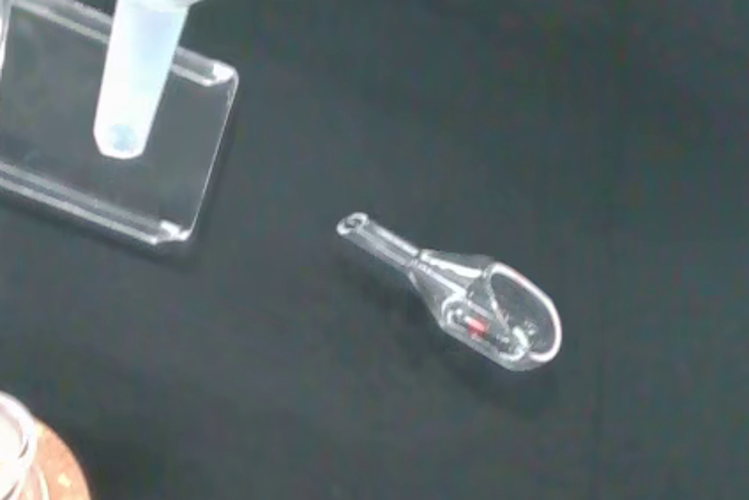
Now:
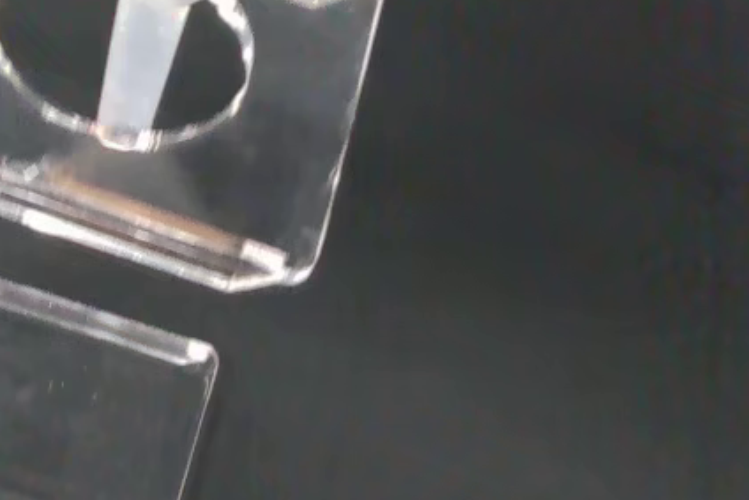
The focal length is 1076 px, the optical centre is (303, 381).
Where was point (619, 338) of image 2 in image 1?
[545, 105]
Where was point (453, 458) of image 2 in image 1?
[416, 172]
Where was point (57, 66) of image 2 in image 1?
out of view
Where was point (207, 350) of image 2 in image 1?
[229, 72]
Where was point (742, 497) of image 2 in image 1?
[637, 224]
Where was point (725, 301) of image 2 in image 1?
[628, 89]
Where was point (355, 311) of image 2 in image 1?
[341, 61]
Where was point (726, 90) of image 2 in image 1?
out of view
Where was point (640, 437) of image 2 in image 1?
[560, 174]
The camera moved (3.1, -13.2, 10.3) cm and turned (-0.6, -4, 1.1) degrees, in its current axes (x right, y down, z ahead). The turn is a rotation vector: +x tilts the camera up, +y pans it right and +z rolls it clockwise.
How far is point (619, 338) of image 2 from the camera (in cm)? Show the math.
Same point in image 1: (545, 105)
Lens distortion: small
Corrected for the turn = (545, 105) rotated by (0.6, 4, -1.1) degrees = (620, 82)
Shift in y = 82 - 338 = -256 px
Pixels from centre = 82 - 381 = -299 px
Depth = (focal length * move down - pixels from centre * move ahead) / shift = (1076 * (-13.2) - (-299) * 10.3) / (-256) = (-14203.2 - (-3079.7)) / (-256) = -11123.5 / (-256) = 43.5 cm
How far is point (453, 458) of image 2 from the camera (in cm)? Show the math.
Same point in image 1: (416, 172)
Lens distortion: small
Corrected for the turn = (416, 172) rotated by (0.6, 4, -1.1) degrees = (489, 155)
Shift in y = 155 - 458 = -303 px
Pixels from centre = 155 - 381 = -226 px
Depth = (focal length * move down - pixels from centre * move ahead) / shift = (1076 * (-13.2) - (-226) * 10.3) / (-303) = (-14203.2 - (-2327.8)) / (-303) = -11875.4 / (-303) = 39.2 cm
